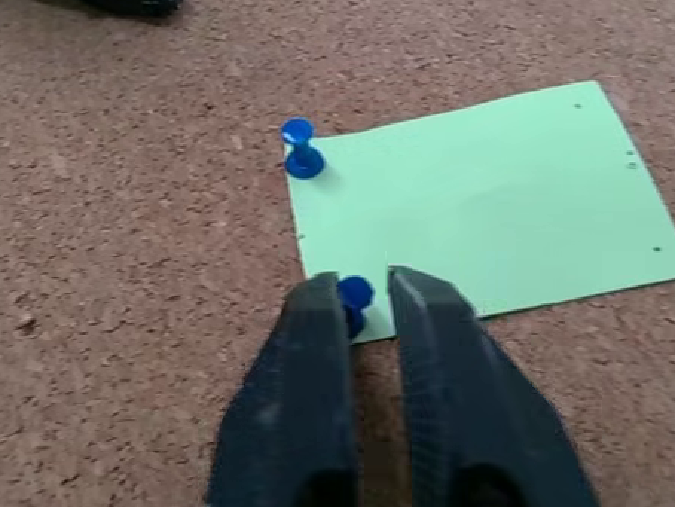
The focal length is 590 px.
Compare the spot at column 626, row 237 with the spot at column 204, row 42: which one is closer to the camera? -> the spot at column 626, row 237
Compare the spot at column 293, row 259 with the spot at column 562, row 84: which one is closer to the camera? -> the spot at column 293, row 259
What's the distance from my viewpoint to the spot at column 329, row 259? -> 0.118m
